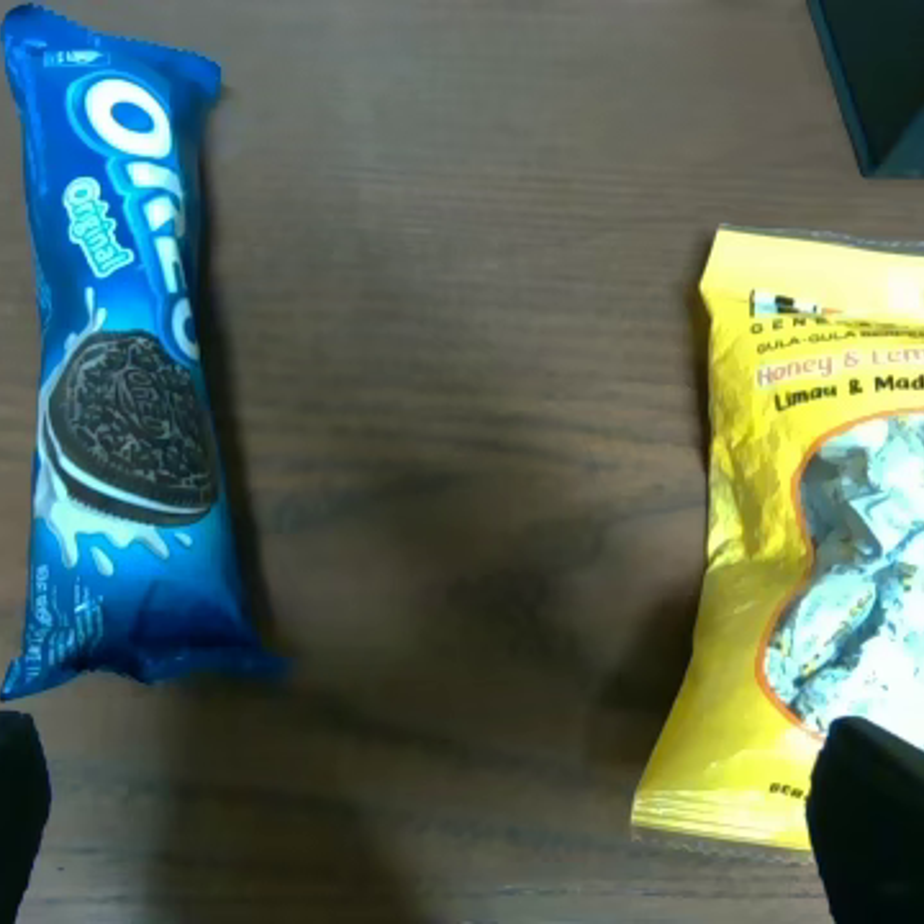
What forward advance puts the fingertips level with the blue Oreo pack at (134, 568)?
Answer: 0.066 meters ahead.
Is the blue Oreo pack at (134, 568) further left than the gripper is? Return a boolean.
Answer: true
